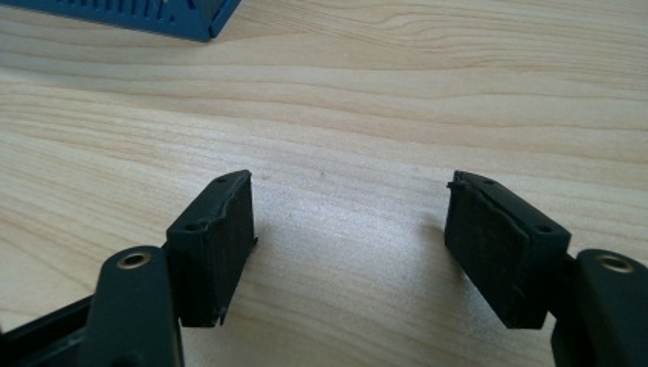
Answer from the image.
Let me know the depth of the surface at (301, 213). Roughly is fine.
111 mm.
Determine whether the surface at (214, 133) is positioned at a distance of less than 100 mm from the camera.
No.
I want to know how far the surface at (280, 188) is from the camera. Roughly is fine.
115 mm.
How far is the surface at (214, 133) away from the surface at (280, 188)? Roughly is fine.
35 mm.
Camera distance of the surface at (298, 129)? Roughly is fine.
128 mm.
